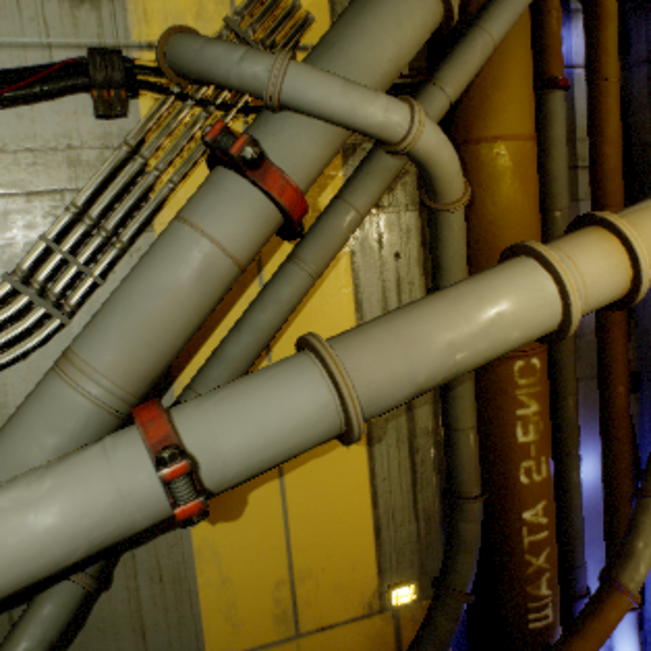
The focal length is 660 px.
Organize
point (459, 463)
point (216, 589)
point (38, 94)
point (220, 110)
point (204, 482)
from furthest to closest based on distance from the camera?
point (459, 463), point (216, 589), point (220, 110), point (38, 94), point (204, 482)

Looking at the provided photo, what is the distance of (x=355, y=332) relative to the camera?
356 cm

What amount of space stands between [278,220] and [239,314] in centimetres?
86

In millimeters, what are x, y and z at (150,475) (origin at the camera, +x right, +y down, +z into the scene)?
(-814, 695, 3053)

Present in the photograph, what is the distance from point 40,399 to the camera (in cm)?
340

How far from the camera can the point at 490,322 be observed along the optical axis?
3.63 metres

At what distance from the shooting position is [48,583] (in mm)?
3590

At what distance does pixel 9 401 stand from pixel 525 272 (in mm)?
3118

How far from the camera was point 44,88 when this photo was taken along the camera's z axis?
380cm

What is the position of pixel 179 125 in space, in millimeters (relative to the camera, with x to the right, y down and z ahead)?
(-906, -1233, 4086)

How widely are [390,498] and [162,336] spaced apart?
7.49 feet

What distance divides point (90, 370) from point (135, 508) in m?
0.79

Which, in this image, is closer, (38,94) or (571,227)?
(38,94)

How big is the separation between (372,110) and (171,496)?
2239mm

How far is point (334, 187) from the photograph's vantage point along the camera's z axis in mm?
4546

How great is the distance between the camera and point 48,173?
3.91 meters

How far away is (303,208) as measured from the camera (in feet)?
12.3

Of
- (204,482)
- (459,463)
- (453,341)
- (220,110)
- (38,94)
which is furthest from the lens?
(459,463)

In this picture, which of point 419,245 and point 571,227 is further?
point 419,245

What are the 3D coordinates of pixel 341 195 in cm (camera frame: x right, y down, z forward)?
(9, -82, 421)

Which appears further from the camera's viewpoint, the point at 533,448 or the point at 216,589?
the point at 533,448

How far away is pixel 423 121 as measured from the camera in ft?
12.3

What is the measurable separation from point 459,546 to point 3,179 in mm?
3906
